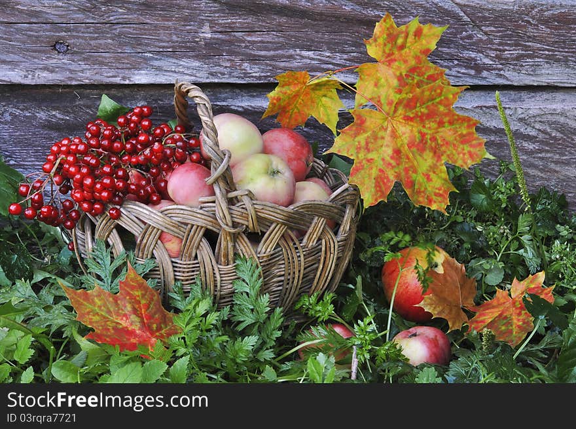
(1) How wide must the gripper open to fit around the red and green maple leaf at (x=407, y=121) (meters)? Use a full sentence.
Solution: The red and green maple leaf at (x=407, y=121) is roughly 0.152 m across.
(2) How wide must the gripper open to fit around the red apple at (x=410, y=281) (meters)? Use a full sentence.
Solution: The red apple at (x=410, y=281) is roughly 0.082 m across.
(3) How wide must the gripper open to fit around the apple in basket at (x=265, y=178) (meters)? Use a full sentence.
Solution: The apple in basket at (x=265, y=178) is roughly 0.069 m across.
